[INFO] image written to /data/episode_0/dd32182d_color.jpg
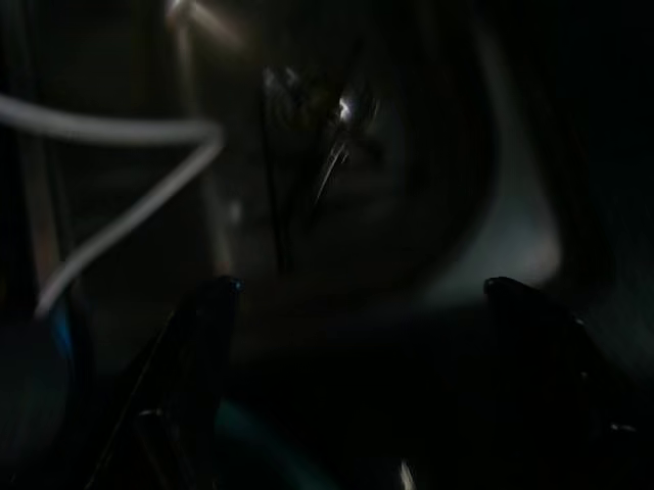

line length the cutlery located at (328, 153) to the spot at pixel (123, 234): 0.228 metres
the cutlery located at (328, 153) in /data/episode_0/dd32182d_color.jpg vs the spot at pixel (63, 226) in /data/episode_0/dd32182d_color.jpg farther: The cutlery located at (328, 153) in /data/episode_0/dd32182d_color.jpg
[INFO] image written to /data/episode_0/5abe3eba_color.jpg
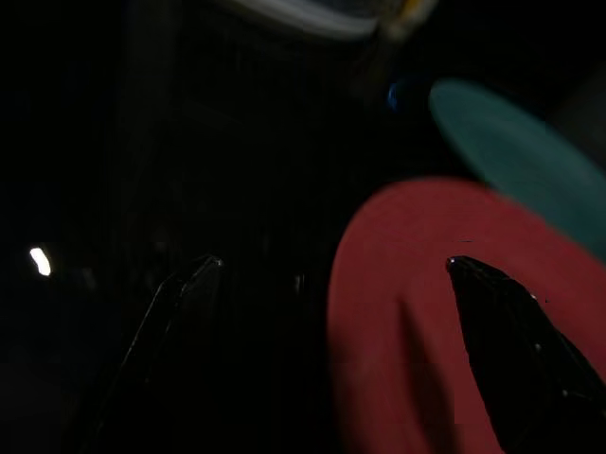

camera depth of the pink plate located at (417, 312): 0.145 metres
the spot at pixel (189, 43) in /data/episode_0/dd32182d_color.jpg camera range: 0.538 metres
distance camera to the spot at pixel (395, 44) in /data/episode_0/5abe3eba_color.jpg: 0.396 metres
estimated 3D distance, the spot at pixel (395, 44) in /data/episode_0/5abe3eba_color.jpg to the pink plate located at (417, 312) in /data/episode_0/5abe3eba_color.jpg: 0.340 metres
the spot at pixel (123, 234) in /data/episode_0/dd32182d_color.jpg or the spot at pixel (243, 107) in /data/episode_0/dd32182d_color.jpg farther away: The spot at pixel (243, 107) in /data/episode_0/dd32182d_color.jpg
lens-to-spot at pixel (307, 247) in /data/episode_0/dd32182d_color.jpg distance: 0.461 metres
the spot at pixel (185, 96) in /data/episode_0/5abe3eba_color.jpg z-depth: 0.208 metres
